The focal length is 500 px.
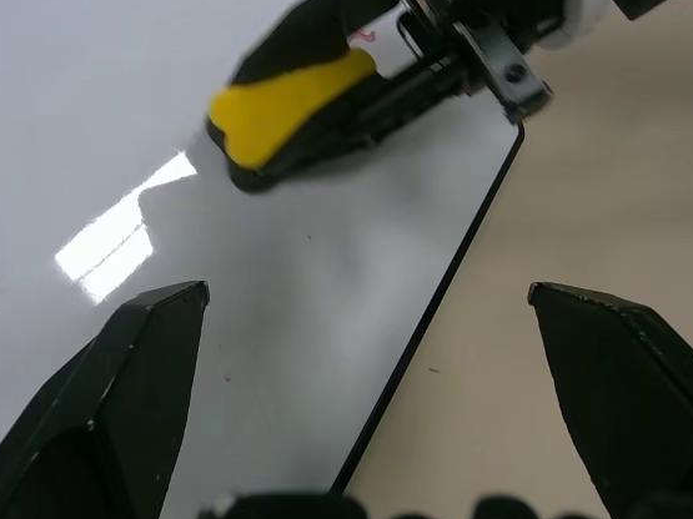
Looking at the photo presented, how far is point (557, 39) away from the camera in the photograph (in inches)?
6.52

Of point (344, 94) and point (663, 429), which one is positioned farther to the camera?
point (344, 94)

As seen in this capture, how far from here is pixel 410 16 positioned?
172 mm

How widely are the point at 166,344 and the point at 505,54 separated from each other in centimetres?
12.2

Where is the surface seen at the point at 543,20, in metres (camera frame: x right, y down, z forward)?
(0.063, -0.077, 0.157)

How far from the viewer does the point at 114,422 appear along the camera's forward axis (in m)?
0.060

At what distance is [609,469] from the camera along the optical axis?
0.255 ft

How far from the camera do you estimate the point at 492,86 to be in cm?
14.2

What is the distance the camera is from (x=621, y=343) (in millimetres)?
75

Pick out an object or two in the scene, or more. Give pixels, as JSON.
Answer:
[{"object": "drawings", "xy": [363, 35]}]

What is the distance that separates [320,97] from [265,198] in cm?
4.0

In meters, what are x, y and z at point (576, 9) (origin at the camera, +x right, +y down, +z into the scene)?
(0.071, -0.077, 0.152)

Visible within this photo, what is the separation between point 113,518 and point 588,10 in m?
0.177

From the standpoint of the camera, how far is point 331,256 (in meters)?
0.182

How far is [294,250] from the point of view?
175 mm

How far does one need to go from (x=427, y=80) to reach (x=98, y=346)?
0.129 meters

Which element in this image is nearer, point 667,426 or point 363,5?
point 667,426
